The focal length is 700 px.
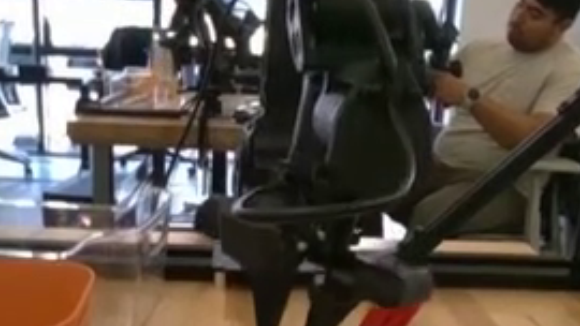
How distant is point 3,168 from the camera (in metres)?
3.96

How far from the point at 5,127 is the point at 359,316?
145.15 inches

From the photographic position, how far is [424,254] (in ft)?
2.51

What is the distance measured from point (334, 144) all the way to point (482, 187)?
14.88 inches

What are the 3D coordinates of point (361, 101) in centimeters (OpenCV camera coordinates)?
(4.2, -3.4, 41.4)

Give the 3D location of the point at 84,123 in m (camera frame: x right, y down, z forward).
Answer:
(-0.555, -0.103, 1.904)

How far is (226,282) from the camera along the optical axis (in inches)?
29.31

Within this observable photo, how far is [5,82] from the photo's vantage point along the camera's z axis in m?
3.90

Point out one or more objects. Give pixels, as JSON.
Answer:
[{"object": "person", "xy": [520, 69]}]

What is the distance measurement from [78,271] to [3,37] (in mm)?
3776

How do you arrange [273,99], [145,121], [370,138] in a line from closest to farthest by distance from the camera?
[370,138] → [273,99] → [145,121]

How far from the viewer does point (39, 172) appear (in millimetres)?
3966

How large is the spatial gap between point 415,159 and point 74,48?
382.9 cm

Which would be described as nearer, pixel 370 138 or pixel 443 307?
pixel 370 138

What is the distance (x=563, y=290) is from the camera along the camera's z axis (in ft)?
2.55

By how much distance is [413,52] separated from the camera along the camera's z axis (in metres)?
0.47

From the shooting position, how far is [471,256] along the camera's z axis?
81.5 cm

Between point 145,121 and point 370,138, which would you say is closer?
point 370,138
